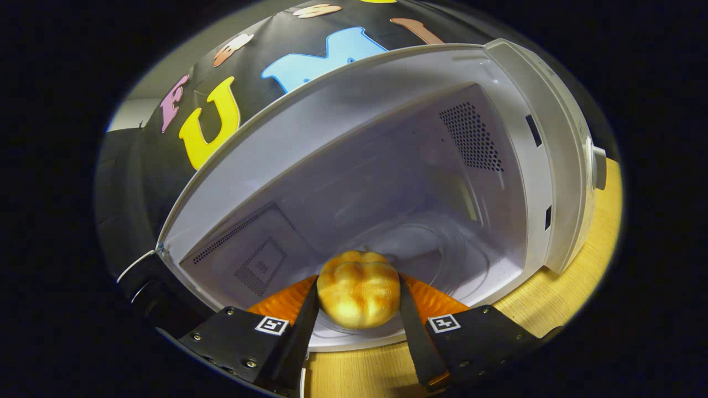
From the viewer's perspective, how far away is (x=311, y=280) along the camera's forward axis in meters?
0.135

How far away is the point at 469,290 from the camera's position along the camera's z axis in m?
0.126

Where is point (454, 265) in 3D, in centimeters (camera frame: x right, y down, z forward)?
(10.1, 7.2, 16.4)

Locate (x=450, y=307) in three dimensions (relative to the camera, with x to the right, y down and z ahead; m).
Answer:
(0.055, 0.069, 0.082)

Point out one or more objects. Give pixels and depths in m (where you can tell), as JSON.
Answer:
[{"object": "microwave", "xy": [530, 182]}, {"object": "glass turntable", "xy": [437, 248]}, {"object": "door", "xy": [146, 276]}, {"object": "golden bread roll", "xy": [358, 296], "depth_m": 0.107}, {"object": "wooden table", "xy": [553, 304]}]

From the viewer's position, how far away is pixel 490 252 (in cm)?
14.5

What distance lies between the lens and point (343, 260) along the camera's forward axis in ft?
0.462

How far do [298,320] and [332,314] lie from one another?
1.32 inches

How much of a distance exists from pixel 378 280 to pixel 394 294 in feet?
0.056

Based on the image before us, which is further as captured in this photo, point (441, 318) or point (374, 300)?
point (374, 300)

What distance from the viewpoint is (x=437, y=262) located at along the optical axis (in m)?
0.181

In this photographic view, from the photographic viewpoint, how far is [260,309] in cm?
8.0

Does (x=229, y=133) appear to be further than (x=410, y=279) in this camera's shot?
Yes

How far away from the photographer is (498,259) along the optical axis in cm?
13.2

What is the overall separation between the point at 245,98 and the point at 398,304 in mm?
597

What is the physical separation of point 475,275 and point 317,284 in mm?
145

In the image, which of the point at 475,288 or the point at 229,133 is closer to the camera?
the point at 475,288

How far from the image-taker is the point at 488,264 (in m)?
0.137
